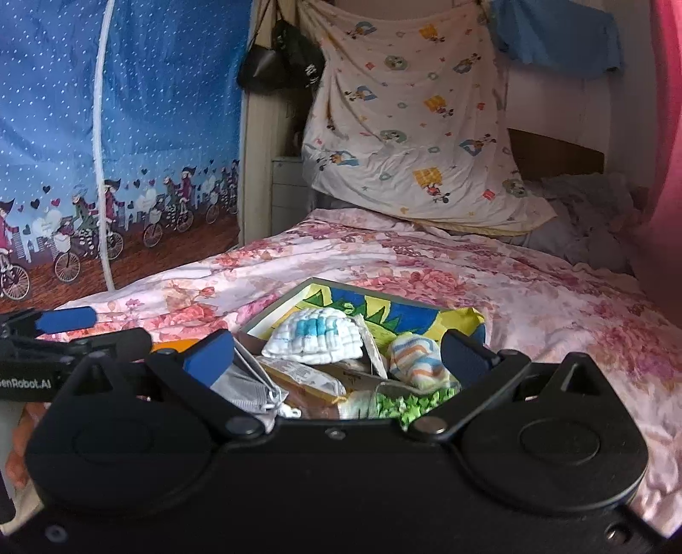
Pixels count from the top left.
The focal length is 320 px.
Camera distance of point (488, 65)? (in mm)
1348 mm
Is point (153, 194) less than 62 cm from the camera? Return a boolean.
false
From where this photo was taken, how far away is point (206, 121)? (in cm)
119 cm
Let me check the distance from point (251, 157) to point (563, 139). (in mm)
1822 mm
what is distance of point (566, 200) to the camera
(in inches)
42 in
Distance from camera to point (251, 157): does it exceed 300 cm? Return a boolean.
false
